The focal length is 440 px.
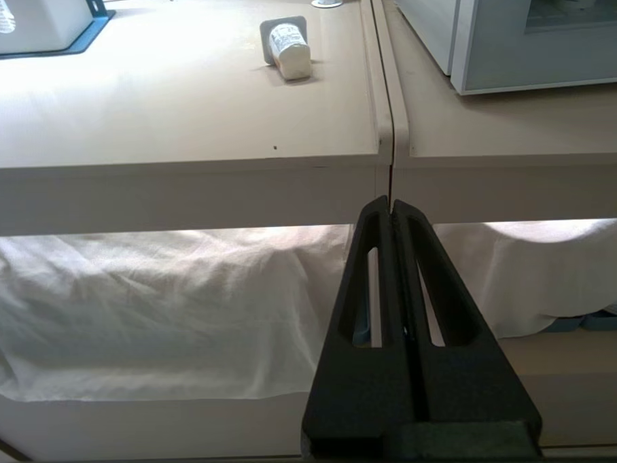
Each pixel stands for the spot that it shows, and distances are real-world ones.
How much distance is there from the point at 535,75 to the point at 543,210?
0.510 feet

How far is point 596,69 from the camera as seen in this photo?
486mm

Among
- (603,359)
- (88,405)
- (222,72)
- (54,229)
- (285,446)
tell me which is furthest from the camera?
(285,446)

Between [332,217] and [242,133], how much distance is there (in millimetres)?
134

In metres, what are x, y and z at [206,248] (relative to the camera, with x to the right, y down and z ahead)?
(-0.179, 0.030, 0.806)

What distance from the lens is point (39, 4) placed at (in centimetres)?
65.7

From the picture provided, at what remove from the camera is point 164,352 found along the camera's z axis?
838mm

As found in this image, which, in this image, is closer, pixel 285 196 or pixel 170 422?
pixel 285 196

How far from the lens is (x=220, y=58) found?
0.65 metres

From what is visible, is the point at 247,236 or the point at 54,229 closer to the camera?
the point at 54,229

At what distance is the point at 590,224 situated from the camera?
0.68 meters

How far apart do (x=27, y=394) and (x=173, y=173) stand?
646 millimetres

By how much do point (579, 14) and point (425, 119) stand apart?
0.20 meters

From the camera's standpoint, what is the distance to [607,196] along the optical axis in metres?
0.47

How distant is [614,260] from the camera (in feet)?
2.27

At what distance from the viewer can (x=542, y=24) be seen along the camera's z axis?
45.9cm

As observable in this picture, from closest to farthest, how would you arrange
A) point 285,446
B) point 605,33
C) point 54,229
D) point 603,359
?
point 605,33
point 54,229
point 603,359
point 285,446

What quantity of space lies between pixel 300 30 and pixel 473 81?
0.24 m

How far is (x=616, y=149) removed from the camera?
16.83 inches

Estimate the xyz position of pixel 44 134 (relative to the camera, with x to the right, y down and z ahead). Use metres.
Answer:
(-0.293, -0.108, 0.525)

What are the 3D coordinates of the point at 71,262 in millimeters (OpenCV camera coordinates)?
(-420, 55, 835)

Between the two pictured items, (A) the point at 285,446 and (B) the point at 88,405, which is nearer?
(B) the point at 88,405

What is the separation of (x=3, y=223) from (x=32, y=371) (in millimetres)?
461
